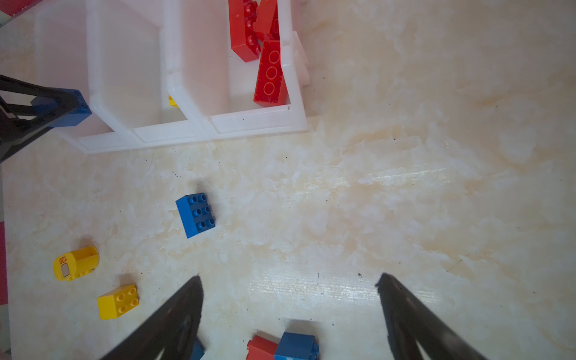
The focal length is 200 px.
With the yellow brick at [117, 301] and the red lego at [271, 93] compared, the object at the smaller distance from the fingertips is the red lego.
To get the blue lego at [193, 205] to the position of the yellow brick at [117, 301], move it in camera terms 13.3 centimeters left, 14.1 centimeters down and 4.2 centimeters forward.
